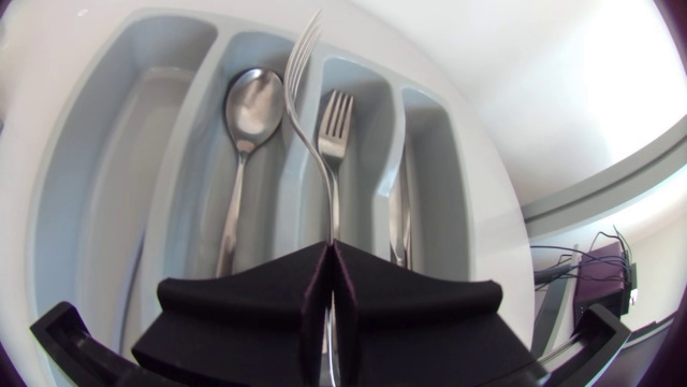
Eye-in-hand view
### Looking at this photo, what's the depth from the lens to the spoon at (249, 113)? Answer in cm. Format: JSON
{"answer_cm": 16.2}

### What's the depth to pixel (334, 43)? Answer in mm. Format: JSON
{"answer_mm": 260}

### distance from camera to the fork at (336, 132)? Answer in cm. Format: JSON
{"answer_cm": 18.6}

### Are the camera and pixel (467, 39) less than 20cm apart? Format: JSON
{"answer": false}

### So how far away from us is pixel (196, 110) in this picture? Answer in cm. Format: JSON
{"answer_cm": 10.6}

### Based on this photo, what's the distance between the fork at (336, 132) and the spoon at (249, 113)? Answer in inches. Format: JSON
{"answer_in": 2.7}

